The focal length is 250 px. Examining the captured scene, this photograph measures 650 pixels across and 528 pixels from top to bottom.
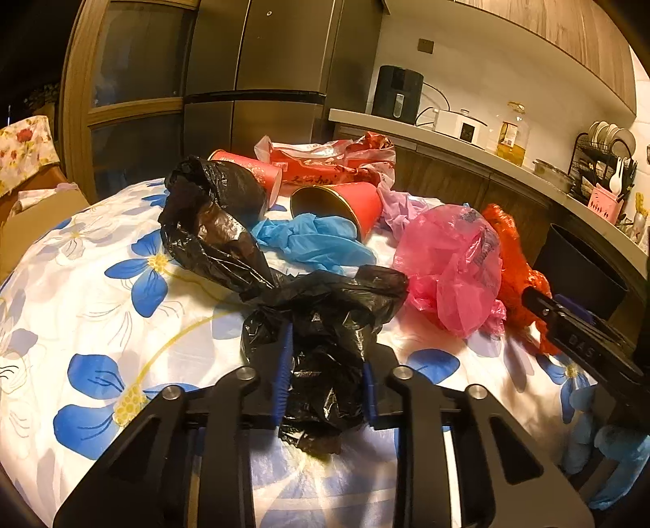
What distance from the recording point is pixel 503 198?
2.420ft

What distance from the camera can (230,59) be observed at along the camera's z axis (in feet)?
2.298

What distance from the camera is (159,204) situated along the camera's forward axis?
0.264 m

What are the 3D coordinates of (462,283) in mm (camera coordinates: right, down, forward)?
(82, 10, 131)

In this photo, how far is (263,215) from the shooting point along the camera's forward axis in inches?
9.16

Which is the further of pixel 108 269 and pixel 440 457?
pixel 108 269

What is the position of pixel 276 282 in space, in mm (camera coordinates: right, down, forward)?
(-26, 9, 137)

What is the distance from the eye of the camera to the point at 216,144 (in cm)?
92.4

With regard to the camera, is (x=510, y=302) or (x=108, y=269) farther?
(x=510, y=302)

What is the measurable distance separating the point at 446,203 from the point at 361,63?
0.794m

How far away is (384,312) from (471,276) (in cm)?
6.6

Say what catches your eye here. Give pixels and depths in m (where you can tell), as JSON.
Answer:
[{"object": "flowered tablecloth", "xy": [101, 293]}, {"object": "fridge", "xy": [252, 81], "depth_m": 0.733}, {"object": "crumpled black plastic bag", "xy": [321, 325], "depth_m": 0.105}, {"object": "red-white wrapper", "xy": [325, 163], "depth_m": 0.339}]

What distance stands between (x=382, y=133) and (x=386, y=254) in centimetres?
74.7

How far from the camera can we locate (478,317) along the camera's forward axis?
14.4cm

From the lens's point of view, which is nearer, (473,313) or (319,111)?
(473,313)

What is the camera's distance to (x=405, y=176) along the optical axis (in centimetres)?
86.0

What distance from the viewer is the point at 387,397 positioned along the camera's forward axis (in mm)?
70

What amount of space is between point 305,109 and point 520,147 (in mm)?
1030
